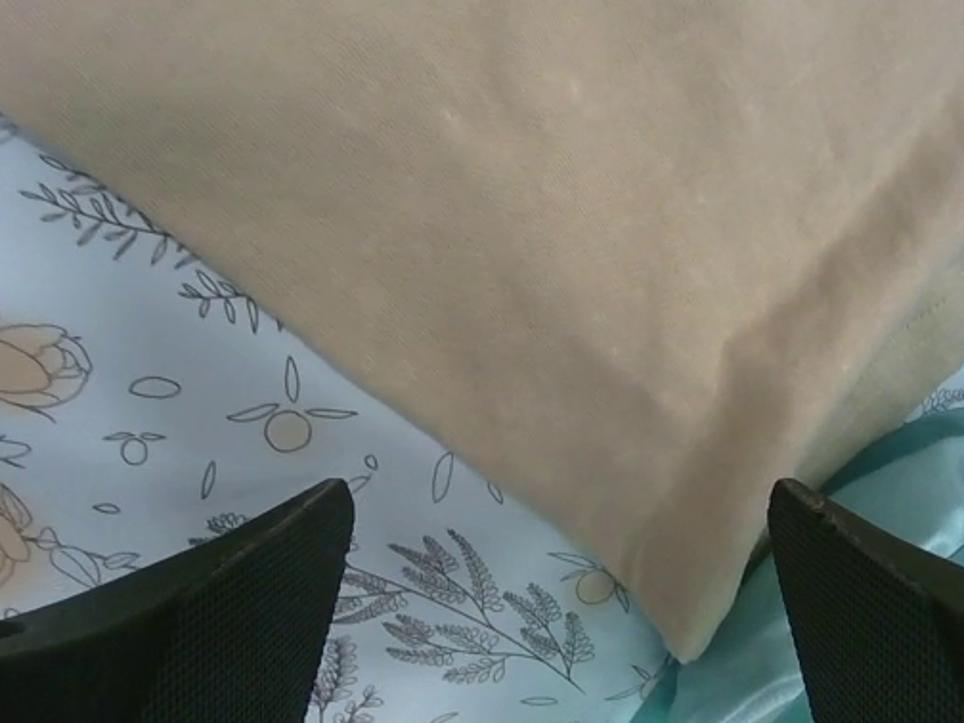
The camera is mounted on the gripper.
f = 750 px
What is the projected distance from the fingertips to the tan cloth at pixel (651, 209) along the approach direction? [inches] No need to be exact.

2 inches

Should the TCP slide left or right to align with the tan cloth?
[A] right
[B] left

A

